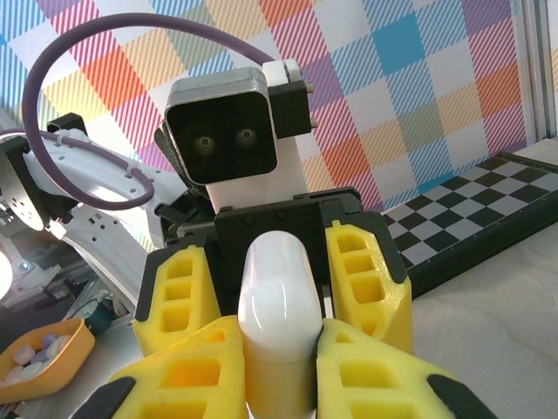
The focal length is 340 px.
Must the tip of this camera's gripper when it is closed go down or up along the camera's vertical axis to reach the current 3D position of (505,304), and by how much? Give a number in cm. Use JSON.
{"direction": "down", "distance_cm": 8.7}

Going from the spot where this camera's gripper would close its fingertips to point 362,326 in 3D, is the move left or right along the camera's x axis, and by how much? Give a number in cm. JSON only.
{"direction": "right", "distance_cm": 2.6}

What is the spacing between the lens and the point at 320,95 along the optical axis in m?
0.691

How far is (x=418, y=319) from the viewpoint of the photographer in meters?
0.480

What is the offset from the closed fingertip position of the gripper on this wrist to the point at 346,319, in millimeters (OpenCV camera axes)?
(22, 1, 21)

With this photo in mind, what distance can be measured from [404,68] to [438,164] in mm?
232

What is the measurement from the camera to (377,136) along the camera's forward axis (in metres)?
0.736

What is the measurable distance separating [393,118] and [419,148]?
0.319 ft

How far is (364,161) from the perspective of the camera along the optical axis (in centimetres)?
75.8

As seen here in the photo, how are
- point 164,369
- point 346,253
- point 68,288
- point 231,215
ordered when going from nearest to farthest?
point 164,369
point 346,253
point 231,215
point 68,288

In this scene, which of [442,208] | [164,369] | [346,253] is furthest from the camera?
[442,208]

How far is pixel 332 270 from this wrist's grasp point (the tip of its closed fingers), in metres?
0.045

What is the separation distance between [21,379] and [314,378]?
90.0cm

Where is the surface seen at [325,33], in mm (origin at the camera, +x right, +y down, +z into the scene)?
(96, -335, 644)

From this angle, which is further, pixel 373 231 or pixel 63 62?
pixel 63 62

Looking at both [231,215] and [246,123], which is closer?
[246,123]

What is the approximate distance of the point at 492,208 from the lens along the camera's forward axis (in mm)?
542

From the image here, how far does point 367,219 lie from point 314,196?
1.50 inches

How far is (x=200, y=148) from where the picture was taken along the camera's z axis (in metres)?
0.145

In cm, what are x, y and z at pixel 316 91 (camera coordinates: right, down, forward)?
(8.3, -23.9, 68.6)

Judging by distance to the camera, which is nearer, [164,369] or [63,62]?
[164,369]

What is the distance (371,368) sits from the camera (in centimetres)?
7.0

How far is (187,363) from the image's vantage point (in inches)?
2.76

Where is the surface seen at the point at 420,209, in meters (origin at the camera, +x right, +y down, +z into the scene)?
(0.264, -0.001, 0.619)

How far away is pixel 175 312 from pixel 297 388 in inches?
2.37

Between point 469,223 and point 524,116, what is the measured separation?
0.394 metres

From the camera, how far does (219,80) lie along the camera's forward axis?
13.7 centimetres
